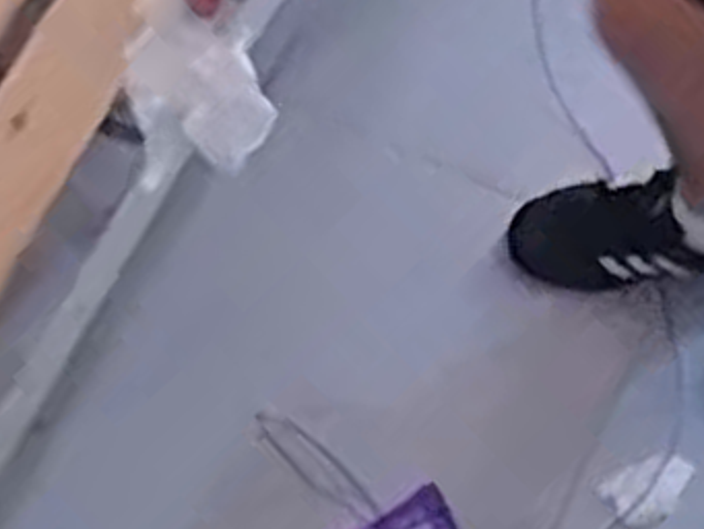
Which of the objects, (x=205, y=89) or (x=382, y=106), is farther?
(x=382, y=106)

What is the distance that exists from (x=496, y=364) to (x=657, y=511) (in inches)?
7.79

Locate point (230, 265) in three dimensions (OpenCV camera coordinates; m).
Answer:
(-0.117, 0.001, 1.562)

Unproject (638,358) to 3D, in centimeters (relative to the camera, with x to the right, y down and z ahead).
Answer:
(26.4, 8.7, 146.7)

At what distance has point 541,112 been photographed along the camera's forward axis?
1.56 metres

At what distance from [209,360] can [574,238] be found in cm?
36.3

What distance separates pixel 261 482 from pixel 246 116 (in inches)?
32.44

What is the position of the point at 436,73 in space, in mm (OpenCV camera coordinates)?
(85, -192, 1612)

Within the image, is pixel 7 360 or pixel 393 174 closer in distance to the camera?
pixel 7 360

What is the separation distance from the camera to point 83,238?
1.13 m

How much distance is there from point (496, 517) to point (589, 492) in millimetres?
86

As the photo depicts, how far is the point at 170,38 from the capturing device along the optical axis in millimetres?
751

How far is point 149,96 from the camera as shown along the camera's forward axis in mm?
750

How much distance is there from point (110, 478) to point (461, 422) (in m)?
0.33

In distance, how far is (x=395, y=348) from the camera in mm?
1486

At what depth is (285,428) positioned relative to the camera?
1460 millimetres

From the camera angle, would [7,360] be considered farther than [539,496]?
No

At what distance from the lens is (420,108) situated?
159.7 centimetres

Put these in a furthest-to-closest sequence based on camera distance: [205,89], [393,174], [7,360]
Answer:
1. [393,174]
2. [7,360]
3. [205,89]

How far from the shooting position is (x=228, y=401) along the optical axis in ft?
5.02

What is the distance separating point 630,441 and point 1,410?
23.54 inches

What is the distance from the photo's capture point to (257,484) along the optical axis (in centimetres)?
153.1

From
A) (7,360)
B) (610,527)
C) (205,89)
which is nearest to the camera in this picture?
(205,89)
